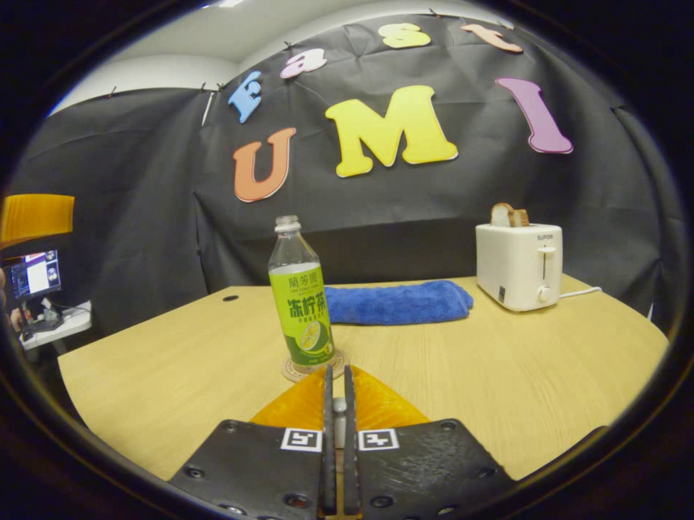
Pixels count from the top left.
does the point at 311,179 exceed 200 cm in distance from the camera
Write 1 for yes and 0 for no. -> 0
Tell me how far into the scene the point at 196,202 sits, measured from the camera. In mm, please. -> 960 mm
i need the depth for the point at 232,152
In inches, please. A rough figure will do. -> 34 in
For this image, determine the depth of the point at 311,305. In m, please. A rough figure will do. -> 0.26 m
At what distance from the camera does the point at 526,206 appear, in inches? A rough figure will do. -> 19 in
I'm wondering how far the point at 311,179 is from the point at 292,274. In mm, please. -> 593 mm
